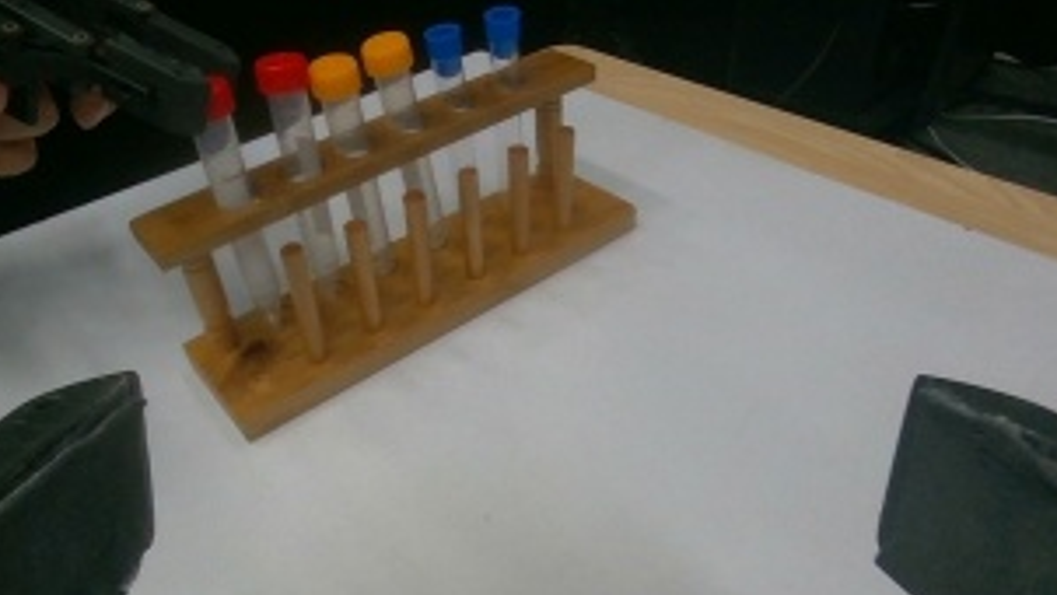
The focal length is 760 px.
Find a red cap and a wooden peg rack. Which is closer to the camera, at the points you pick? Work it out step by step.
Red cap: pixel (281, 71), depth ≈ 30.0 cm
Wooden peg rack: pixel (526, 229), depth ≈ 38.4 cm
Comparison: 30.0 < 38.4
Answer: red cap
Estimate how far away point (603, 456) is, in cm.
30.6
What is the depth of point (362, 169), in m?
0.334
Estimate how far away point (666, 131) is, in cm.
50.5
